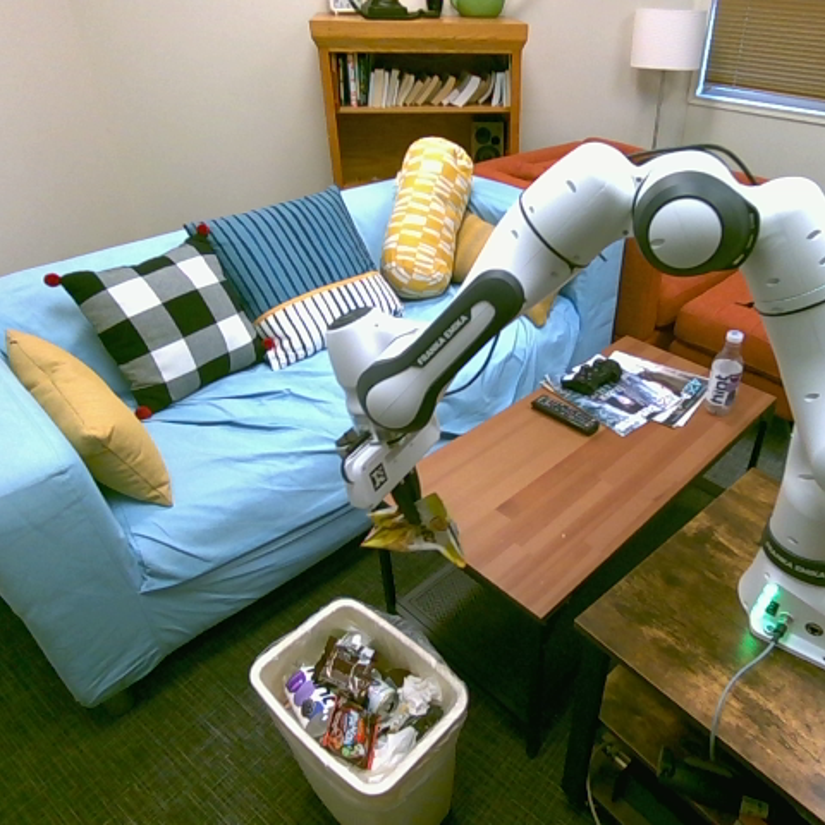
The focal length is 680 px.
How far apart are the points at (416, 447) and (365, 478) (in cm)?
12.3
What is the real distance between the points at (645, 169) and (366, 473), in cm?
53.2
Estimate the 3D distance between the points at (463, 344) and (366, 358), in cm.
18.0
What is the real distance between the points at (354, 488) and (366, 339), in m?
0.21
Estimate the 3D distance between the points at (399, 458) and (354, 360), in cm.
17.5
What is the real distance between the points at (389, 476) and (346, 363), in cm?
18.2
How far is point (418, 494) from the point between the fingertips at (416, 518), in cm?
4.4
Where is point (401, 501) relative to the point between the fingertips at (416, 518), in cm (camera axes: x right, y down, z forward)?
-2.0, -3.1, -3.2
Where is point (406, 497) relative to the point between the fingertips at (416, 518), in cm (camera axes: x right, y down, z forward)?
-1.0, -3.8, -4.4
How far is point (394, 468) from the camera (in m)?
1.00
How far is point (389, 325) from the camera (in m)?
0.91
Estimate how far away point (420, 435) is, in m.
1.05
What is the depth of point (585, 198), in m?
0.73
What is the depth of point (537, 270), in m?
0.78
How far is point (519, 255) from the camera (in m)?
0.77
